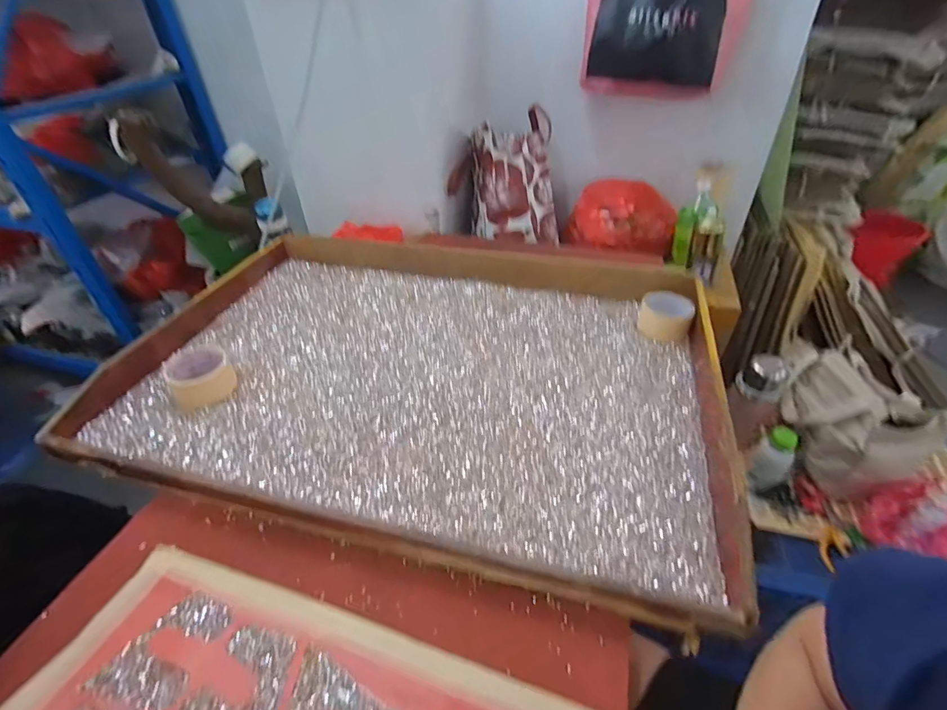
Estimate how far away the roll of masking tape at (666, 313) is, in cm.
80.1
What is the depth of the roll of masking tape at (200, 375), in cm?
72.0
